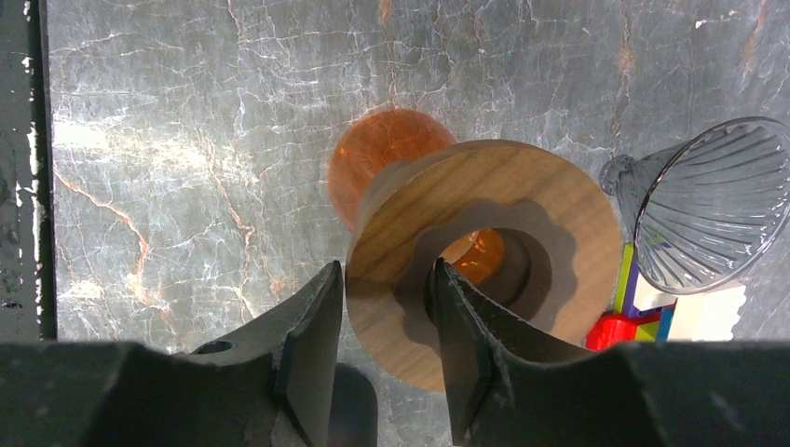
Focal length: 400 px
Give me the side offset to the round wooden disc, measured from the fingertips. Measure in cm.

right by 3.1 centimeters

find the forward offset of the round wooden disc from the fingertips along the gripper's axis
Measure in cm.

1.0 centimeters

